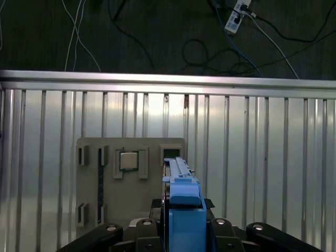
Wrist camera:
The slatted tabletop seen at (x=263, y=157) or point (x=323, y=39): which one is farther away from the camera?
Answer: point (x=323, y=39)
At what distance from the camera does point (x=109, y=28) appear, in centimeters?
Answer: 124.7
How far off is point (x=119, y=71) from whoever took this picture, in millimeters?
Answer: 1245
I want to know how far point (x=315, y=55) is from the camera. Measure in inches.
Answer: 50.3
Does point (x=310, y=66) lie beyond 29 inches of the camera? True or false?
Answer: True
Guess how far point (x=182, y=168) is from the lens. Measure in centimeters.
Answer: 17.7
